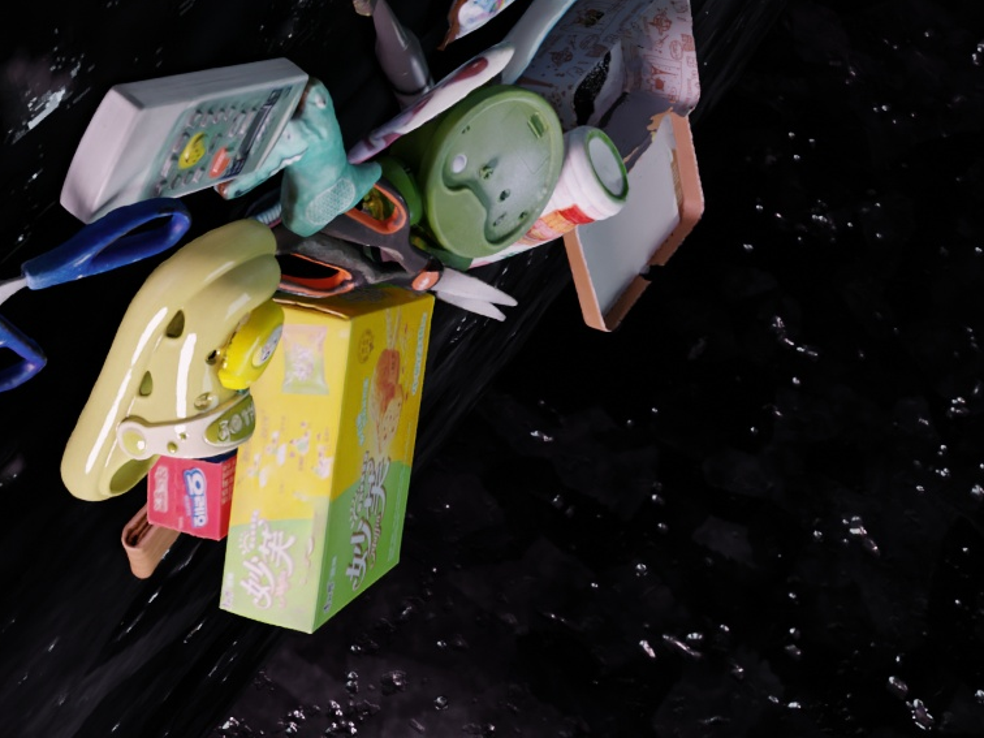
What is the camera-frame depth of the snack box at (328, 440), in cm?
81.0
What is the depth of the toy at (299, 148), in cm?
60.3
